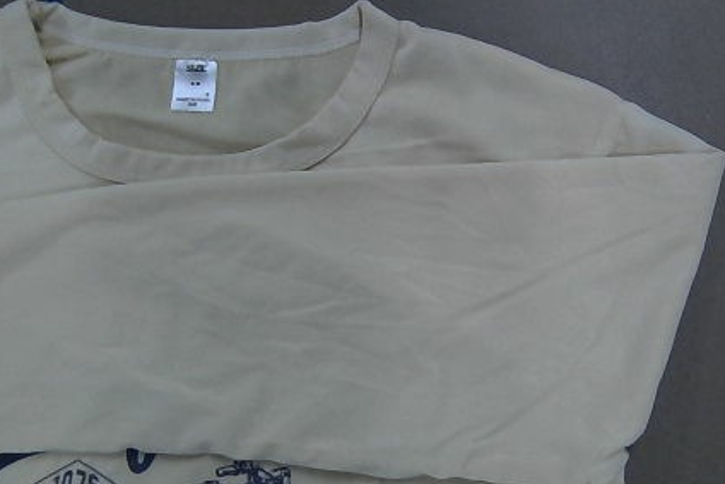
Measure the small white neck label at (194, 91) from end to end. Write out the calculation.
True size ≈ 2.5 cm
Edge pixels: (194, 60), (194, 110)
Apparent size = 110 − 60 = 50 px
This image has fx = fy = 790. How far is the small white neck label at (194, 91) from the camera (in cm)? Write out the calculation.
Distance = focal length × true size / apparent size = 790 × 2.5 / 50 = 39.5 cm
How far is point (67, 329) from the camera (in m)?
0.365
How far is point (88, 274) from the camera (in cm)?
37.0
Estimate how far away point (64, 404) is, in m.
0.358
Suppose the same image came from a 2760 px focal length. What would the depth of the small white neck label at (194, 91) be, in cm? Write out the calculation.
Distance = focal length × true size / apparent size = 2760 × 2.5 / 50 = 138.0 cm
